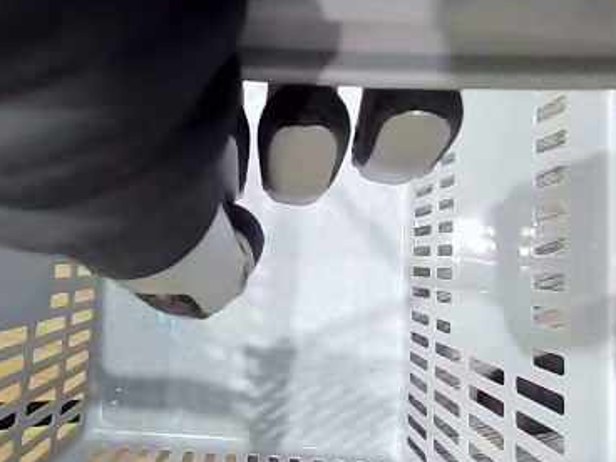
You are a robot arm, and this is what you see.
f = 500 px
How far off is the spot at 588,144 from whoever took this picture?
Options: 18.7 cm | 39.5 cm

18.7 cm

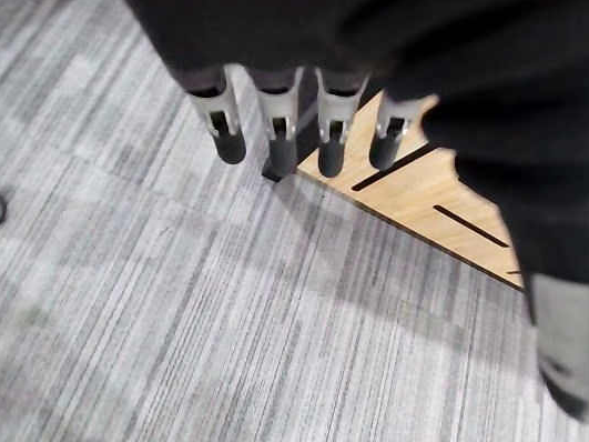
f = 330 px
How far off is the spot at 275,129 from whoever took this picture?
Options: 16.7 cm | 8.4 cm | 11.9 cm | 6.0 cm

16.7 cm

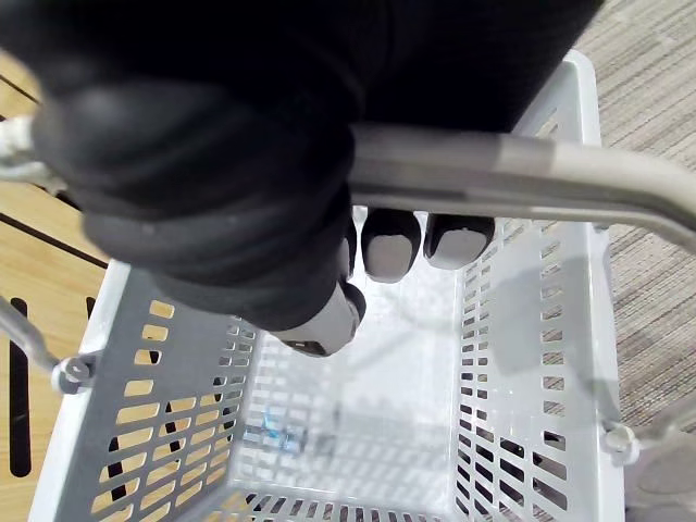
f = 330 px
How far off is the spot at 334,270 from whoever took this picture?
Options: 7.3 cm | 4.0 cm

7.3 cm

